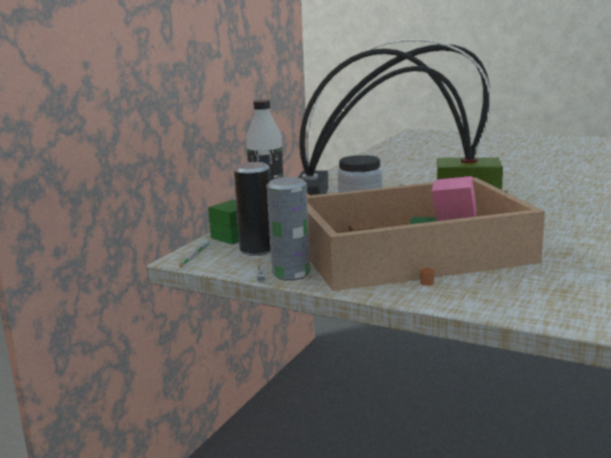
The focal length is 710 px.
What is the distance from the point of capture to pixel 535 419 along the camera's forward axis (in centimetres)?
188.6

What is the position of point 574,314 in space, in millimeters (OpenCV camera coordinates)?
(312, 99, 842)

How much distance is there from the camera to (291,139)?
2.08 m

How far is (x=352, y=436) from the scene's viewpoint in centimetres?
183.9

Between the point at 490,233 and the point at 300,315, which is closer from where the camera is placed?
the point at 490,233

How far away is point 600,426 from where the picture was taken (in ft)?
6.05

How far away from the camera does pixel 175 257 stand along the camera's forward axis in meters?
1.08

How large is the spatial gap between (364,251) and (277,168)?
36.7 cm

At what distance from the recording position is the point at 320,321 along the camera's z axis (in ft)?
8.17

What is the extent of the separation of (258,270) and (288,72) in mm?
1123

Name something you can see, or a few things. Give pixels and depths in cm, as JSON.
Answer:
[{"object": "block", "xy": [453, 198], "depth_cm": 102.4}, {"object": "can", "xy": [288, 228], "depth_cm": 94.5}, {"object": "cap", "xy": [427, 277], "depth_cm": 93.5}]

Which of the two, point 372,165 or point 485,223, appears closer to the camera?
point 485,223

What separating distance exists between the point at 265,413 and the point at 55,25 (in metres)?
1.16

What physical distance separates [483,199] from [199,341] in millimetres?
901

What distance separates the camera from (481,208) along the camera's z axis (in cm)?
112.8

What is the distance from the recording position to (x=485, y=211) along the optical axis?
3.665 feet

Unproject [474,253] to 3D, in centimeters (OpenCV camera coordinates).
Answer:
(22.7, 3.3, 96.8)
